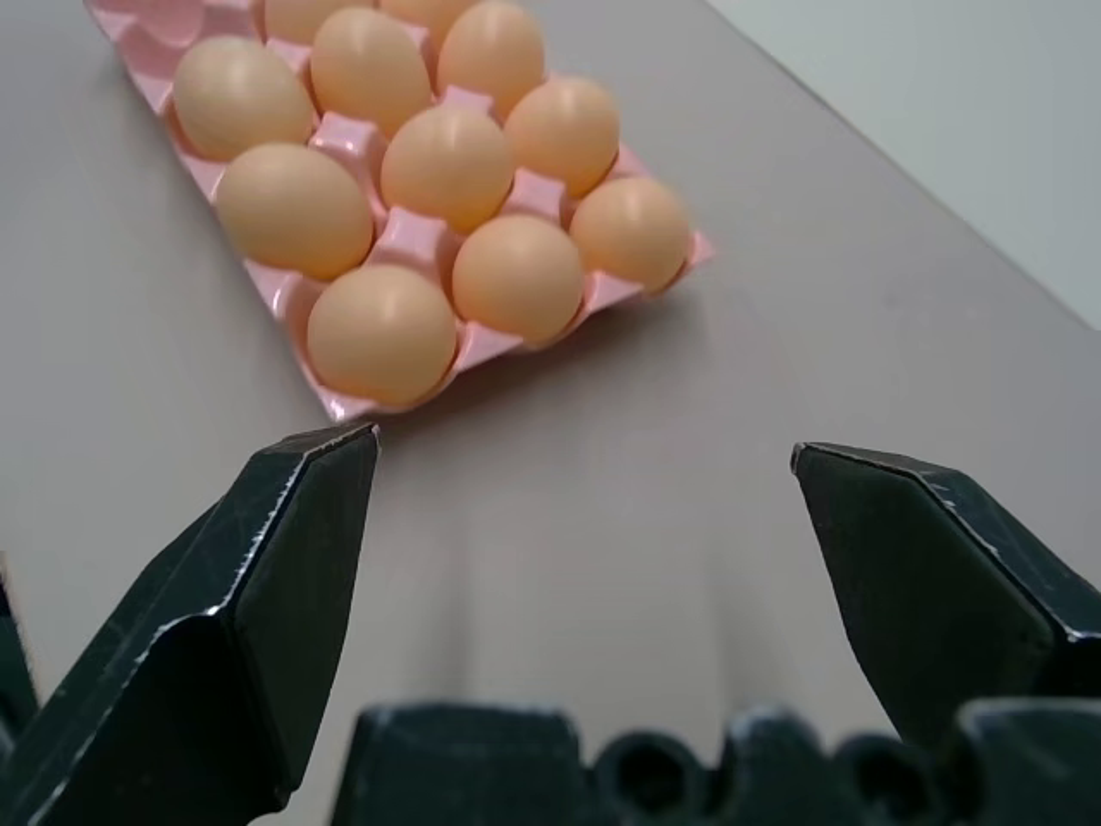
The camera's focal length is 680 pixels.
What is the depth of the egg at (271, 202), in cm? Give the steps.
True size ≈ 4.4 cm
Edge pixels: (216, 188), (371, 228)
Size in pixels = √((371 - 216)² + (228 - 188)²) = 160 px
Distance from the camera = focal length · true size / size in pixels = 680 · 4.4 / 160 = 18.7 cm
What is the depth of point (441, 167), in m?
0.208
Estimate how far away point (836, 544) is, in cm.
9.2
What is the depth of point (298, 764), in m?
0.066
